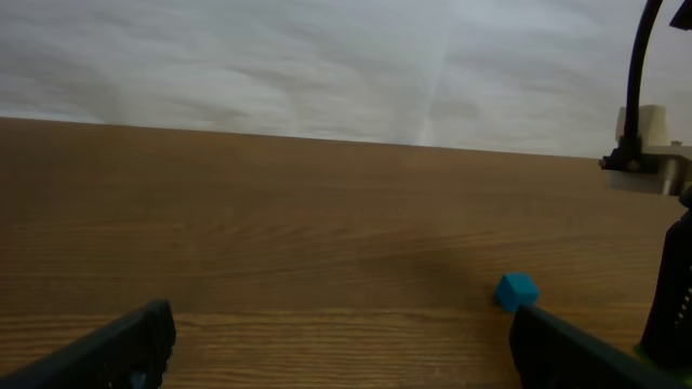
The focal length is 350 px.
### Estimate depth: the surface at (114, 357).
0.076 m

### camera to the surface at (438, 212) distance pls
0.482 m

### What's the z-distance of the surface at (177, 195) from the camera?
0.438 m

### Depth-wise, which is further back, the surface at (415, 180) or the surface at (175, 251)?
the surface at (415, 180)

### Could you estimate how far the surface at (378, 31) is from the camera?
0.554 m

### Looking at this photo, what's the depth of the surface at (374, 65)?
0.582 m

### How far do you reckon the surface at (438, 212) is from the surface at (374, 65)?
0.271 m

